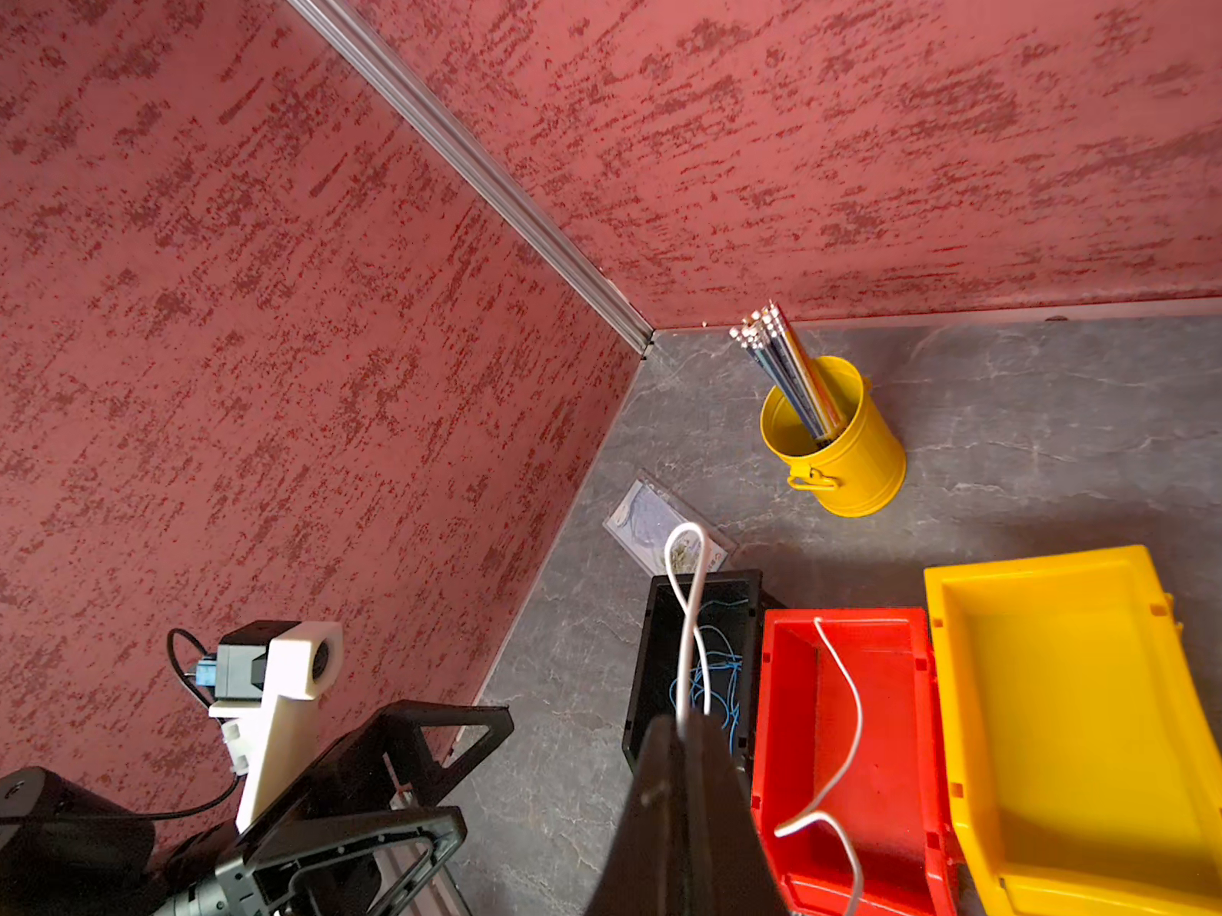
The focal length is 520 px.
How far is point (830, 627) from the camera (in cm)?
39.1
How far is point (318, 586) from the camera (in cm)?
61.7
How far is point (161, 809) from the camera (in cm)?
54.1
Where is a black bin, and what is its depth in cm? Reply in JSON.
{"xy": [737, 587], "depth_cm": 45.8}
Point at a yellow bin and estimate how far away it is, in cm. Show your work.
Pixel: (854, 472)
Edge pixels: (789, 467), (880, 415)
Size in pixels = √((880 − 789)² + (467 − 415)²) = 105 px
Physical size ≈ 8.6 cm
Depth = focal length × physical size ÷ size in pixels = 520 × 8.6 ÷ 105 = 42.6 cm
